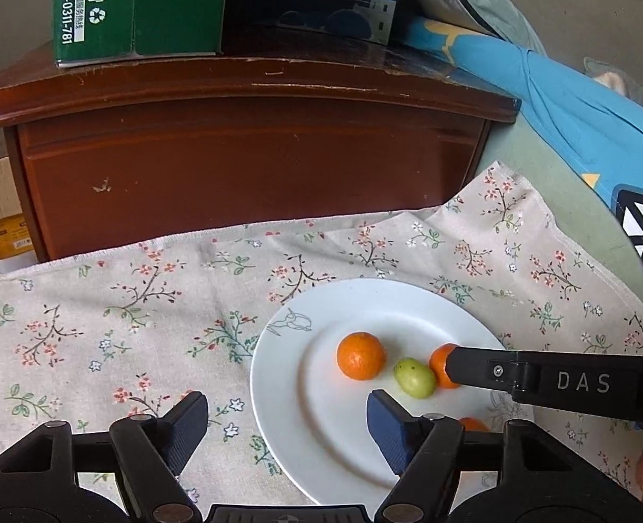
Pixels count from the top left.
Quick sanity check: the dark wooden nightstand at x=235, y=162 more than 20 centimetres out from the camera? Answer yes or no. Yes.
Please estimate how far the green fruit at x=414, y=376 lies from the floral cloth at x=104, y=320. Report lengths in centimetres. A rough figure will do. Somewhere around 22 centimetres.
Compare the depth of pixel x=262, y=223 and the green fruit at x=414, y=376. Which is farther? Pixel x=262, y=223, I'd say.
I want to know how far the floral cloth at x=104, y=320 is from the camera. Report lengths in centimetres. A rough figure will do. Depth: 25 centimetres.
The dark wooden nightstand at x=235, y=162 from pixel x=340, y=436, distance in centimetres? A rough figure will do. The distance is about 22 centimetres.
